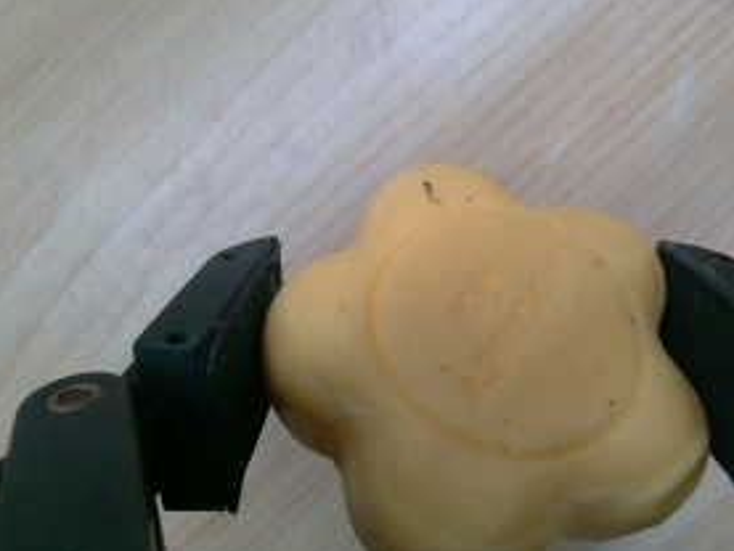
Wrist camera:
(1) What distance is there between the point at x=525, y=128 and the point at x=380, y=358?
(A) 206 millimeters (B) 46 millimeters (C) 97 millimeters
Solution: (C) 97 millimeters
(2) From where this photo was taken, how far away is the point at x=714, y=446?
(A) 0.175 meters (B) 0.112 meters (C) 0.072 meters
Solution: (C) 0.072 meters
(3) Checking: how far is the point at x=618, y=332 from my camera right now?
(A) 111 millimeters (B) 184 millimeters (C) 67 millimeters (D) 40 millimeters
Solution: (C) 67 millimeters
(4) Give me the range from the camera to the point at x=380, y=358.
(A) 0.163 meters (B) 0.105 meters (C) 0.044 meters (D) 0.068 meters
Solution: (D) 0.068 meters
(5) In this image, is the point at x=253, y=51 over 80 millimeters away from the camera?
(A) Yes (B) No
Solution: (A) Yes
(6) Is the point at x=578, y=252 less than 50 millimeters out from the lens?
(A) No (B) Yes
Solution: (A) No
